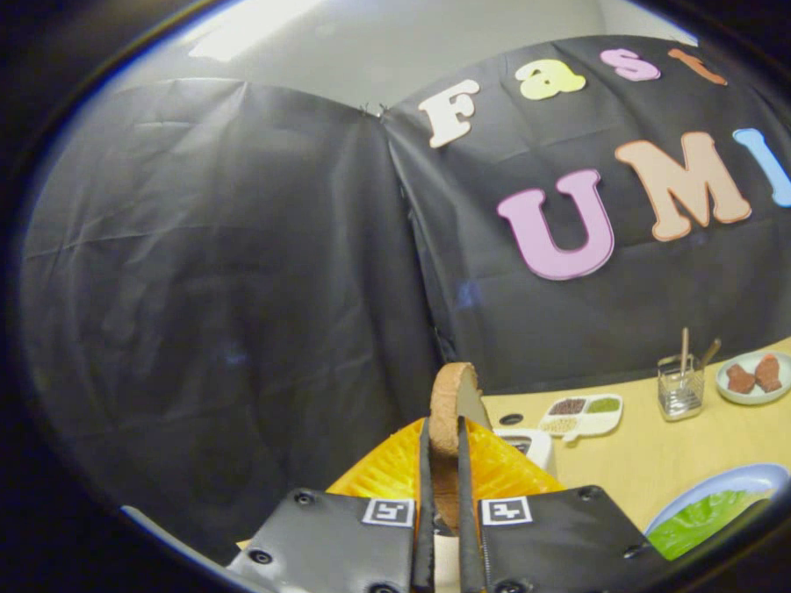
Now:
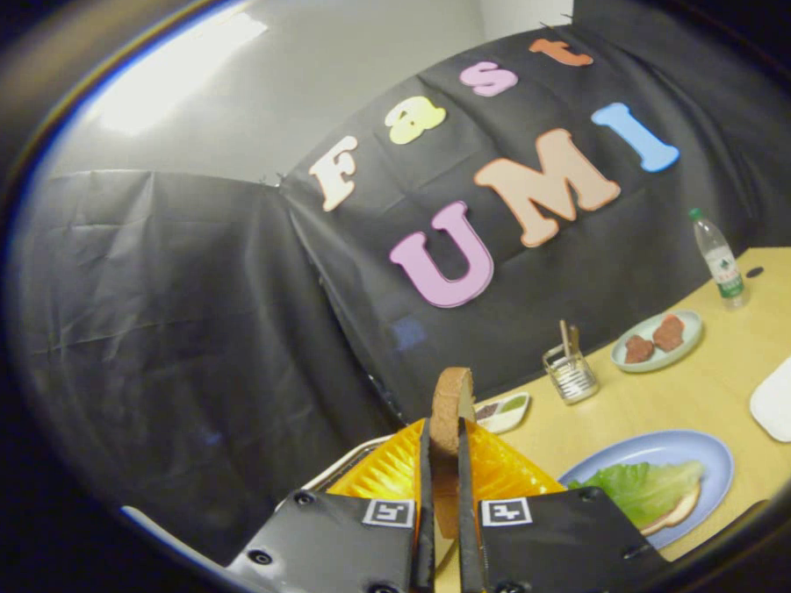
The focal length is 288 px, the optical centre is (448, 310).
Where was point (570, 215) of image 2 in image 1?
[703, 220]
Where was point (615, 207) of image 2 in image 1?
[742, 228]
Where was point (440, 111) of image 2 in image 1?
[579, 79]
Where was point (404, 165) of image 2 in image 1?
[532, 119]
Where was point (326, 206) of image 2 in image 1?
[432, 142]
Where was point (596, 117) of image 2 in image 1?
[736, 134]
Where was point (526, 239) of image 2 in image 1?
[657, 231]
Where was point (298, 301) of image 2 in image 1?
[382, 235]
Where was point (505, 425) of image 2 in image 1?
[597, 428]
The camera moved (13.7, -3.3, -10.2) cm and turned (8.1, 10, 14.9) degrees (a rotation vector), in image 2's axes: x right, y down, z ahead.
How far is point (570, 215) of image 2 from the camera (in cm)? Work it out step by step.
In image 1: (703, 220)
Lens distortion: too large to triangulate
Depth ≈ 75.2 cm
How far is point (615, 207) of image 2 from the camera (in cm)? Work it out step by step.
In image 1: (742, 228)
Lens distortion: too large to triangulate
Depth ≈ 69.6 cm
